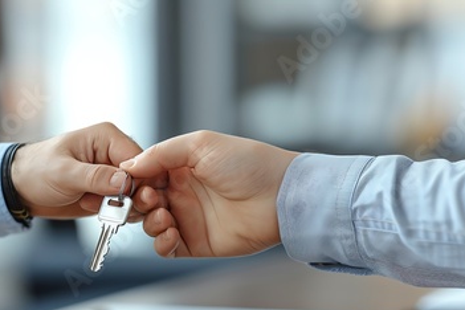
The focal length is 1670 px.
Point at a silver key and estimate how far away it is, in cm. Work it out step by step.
Pixel: (110, 225)
Opposite edges: (93, 270), (123, 195)
Apparent size = √((123 − 93)² + (270 − 195)²) = 81 px
Actual size ≈ 6.3 cm
Distance from the camera = focal length × actual size / apparent size = 1670 × 6.3 / 81 = 129.9 cm
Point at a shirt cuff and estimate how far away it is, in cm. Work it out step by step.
Pixel: (321, 211)
Opposite edges: (317, 155), (325, 269)
Apparent size = √((325 − 317)² + (269 − 155)²) = 114 px
Actual size ≈ 8.6 cm
Distance from the camera = focal length × actual size / apparent size = 1670 × 8.6 / 114 = 126.0 cm
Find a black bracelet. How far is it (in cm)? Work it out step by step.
Pixel: (11, 188)
Opposite edges: (5, 150), (25, 227)
Apparent size = √((25 − 5)² + (227 − 150)²) = 80 px
Actual size ≈ 6.7 cm
Distance from the camera = focal length × actual size / apparent size = 1670 × 6.7 / 80 = 139.9 cm
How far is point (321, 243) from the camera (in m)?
1.26
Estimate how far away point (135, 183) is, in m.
1.34
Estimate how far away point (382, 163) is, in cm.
124.7
